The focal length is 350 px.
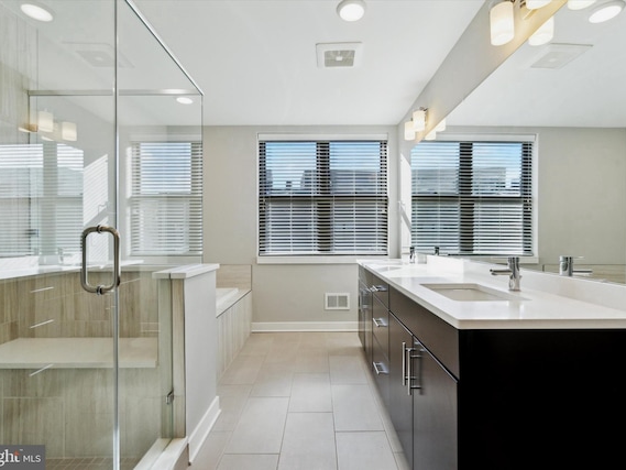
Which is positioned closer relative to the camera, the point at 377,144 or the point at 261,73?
the point at 261,73

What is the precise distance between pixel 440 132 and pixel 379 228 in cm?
167

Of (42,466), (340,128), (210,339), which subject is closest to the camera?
(42,466)

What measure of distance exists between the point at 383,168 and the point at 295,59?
187 cm

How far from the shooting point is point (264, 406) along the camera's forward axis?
7.41 ft

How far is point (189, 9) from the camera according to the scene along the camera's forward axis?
2.06 meters

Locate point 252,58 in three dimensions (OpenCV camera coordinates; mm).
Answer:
(-457, -1335, 2633)

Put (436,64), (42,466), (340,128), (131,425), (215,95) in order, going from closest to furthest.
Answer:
1. (42,466)
2. (131,425)
3. (436,64)
4. (215,95)
5. (340,128)

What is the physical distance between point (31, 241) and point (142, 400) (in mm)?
827

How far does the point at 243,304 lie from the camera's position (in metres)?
3.60

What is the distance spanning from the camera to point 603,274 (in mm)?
1211

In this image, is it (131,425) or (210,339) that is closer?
(131,425)

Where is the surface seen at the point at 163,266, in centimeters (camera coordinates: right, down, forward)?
(-76, 16, 178)

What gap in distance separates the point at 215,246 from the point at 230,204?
0.53 meters

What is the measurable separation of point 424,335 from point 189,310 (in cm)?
117

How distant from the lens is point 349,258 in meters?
4.07

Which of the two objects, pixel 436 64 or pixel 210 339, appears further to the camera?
pixel 436 64

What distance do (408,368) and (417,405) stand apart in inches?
6.2

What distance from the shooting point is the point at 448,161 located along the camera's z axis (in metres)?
2.52

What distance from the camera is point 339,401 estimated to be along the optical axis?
230cm

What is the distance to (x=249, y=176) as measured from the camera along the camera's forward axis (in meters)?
4.10

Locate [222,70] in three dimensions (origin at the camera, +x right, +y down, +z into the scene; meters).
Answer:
(-0.73, -1.33, 2.83)

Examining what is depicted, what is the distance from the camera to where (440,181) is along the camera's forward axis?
265 cm
